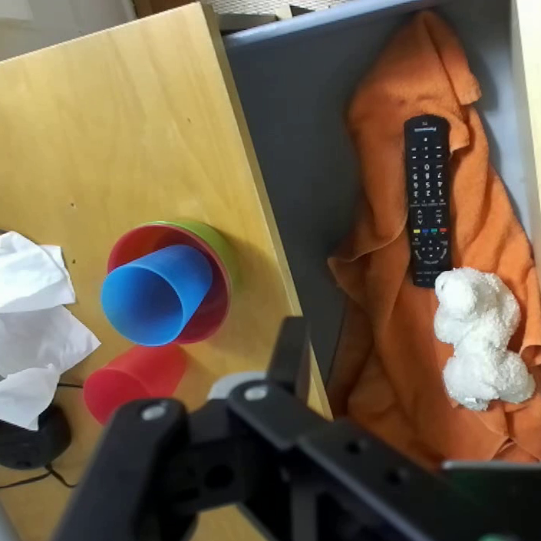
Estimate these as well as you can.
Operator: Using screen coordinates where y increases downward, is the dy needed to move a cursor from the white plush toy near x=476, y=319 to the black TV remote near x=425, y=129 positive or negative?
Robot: Negative.
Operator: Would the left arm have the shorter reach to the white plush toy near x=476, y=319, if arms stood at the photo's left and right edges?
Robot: No.
